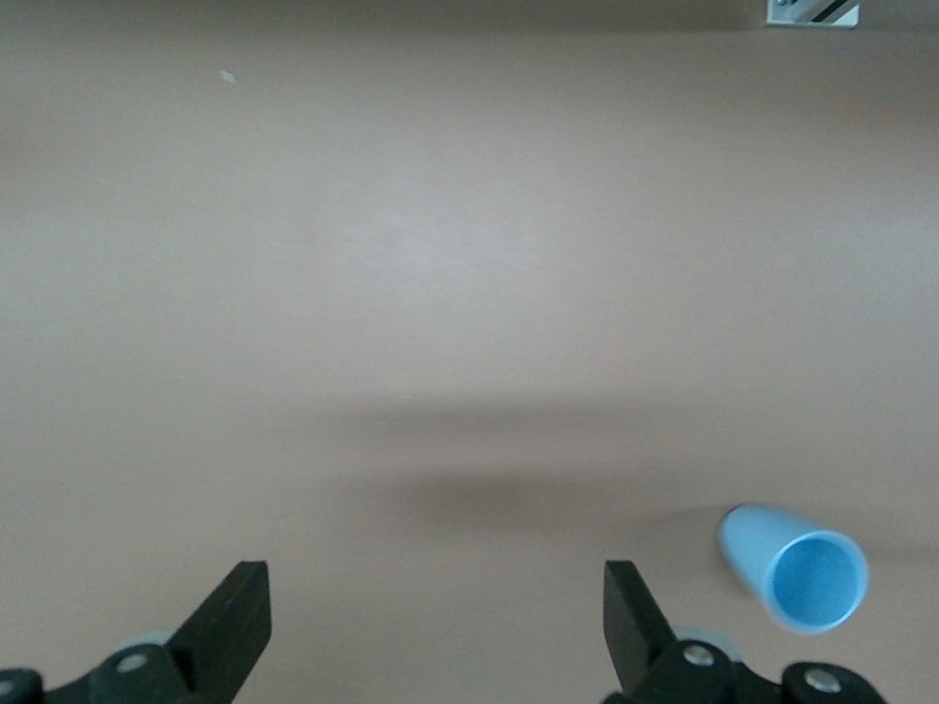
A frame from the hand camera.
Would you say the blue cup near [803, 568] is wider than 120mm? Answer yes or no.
No.
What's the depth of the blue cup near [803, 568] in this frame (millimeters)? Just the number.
485
